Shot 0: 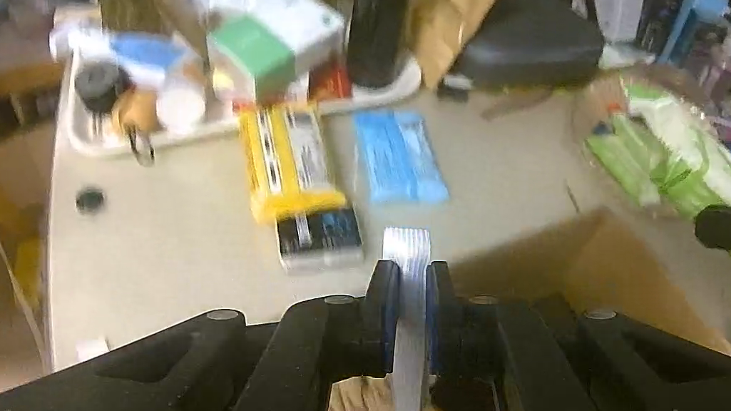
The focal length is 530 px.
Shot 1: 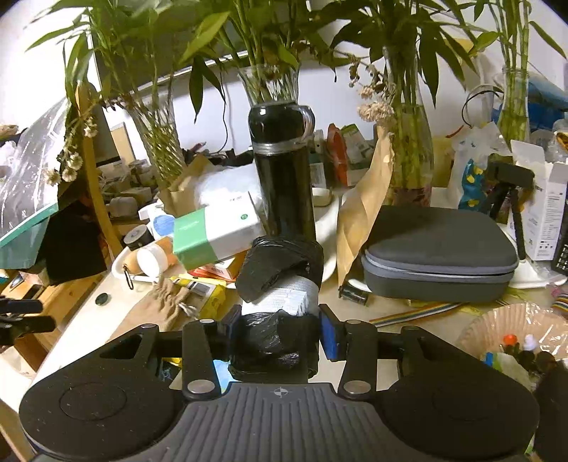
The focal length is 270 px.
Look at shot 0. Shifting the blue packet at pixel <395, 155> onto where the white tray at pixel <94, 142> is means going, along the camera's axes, 32.8 cm to the left, 1.4 cm up and 5.2 cm back.
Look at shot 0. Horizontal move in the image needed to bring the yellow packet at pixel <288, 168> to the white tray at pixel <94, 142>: left.
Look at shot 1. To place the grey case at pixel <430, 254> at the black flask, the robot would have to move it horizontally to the left in the image.
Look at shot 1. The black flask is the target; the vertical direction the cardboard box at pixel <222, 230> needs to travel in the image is up.
